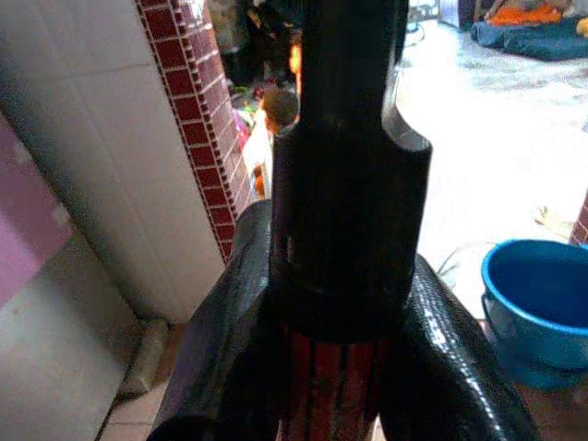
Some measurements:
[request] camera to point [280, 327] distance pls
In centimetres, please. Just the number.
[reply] 6.2
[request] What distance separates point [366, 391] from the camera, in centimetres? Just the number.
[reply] 6.5
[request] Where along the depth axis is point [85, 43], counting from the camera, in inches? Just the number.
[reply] 25.4
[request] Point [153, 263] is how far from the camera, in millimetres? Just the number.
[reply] 964
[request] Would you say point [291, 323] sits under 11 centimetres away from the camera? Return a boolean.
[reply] True
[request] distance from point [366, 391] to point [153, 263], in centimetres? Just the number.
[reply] 97.7
